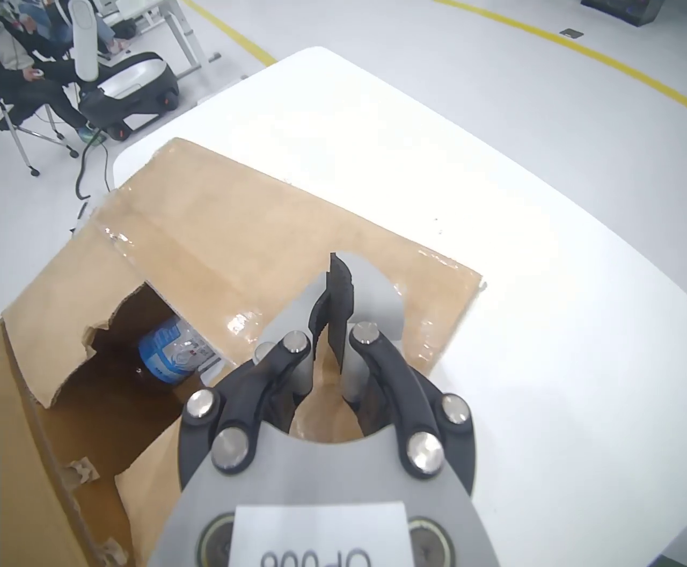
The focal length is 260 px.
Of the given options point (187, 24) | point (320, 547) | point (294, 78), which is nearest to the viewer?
point (320, 547)

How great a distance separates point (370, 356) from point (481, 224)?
0.312 meters

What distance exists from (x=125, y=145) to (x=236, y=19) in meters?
1.895

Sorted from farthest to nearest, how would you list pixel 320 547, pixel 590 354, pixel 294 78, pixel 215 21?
pixel 215 21
pixel 294 78
pixel 590 354
pixel 320 547

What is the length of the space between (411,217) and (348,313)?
28.1cm

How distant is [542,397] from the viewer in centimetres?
22.8

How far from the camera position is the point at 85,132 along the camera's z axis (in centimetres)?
193.2

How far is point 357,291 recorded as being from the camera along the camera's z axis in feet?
0.327

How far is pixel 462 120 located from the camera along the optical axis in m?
1.250

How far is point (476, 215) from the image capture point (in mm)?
324

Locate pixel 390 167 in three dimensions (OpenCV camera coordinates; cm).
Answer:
(9.3, -16.8, 39.2)

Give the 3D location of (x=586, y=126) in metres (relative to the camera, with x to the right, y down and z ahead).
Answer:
(1.206, -0.702, 1.074)

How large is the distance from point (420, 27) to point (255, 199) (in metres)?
2.437

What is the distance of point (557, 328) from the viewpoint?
0.249m

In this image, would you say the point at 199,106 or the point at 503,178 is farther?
the point at 199,106

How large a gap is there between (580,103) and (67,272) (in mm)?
1946

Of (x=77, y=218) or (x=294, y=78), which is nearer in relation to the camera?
(x=294, y=78)

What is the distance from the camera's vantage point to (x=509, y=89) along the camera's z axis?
4.190 ft

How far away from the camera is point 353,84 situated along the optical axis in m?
0.515

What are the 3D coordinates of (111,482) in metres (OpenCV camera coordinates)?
(-0.136, 0.129, 0.150)

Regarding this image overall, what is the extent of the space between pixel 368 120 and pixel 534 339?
424 mm

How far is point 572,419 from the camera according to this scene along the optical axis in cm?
21.4

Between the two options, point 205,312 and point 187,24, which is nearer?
point 205,312
